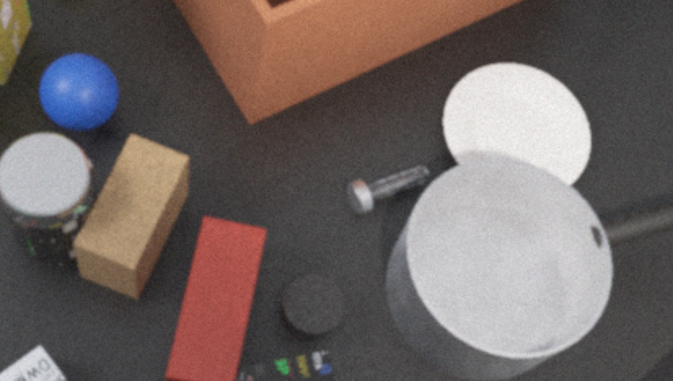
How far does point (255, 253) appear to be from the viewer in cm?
81.1

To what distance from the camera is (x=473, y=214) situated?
910mm

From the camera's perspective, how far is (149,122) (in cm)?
90.0

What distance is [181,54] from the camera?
0.93 m

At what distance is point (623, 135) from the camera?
974mm

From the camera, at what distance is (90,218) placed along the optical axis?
0.77 meters

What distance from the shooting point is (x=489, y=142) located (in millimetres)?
943

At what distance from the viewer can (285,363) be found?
2.173ft

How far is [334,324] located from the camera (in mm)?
826
